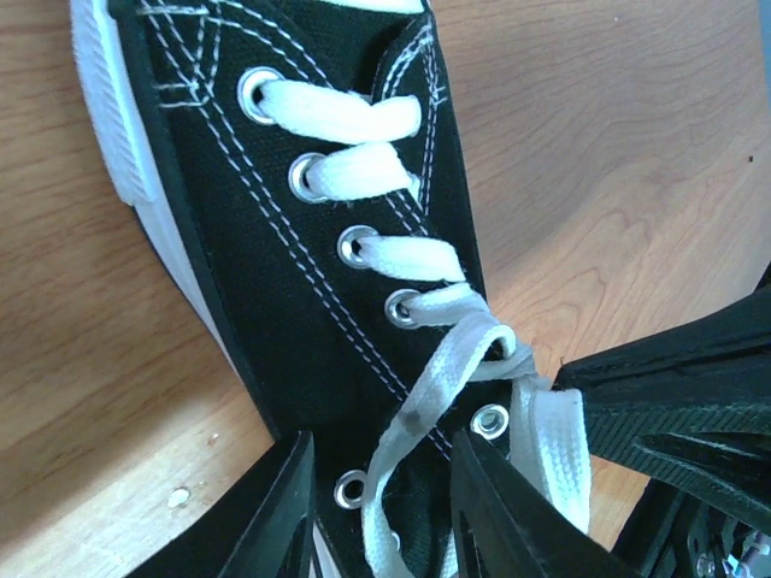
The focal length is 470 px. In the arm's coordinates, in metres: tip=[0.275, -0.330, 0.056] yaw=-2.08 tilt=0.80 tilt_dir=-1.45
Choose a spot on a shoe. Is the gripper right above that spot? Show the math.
Shoe: at (280, 141)
Spot straight below the gripper: (380, 459)
Error right in the picture: about -0.020 m
Error up in the picture: about 0.062 m
Picture right, in the arm's axes = (cos(yaw), sin(yaw)) = (cos(-2.08), sin(-2.08)) = (-0.487, -0.873)
Picture up, in the arm's axes = (-sin(yaw), cos(yaw)) = (0.873, -0.487)
Move = error right * picture right + error up * picture up = -0.020 * (-0.487, -0.873) + 0.062 * (0.873, -0.487) = (0.064, -0.013) m
Target = tip + move = (0.275, -0.330) + (0.064, -0.013) = (0.339, -0.343) m
Distance to move = sqrt(0.064^2 + (-0.013)^2) = 0.065 m
Lined up (within 0.02 m)? 0.065 >= 0.02, so no
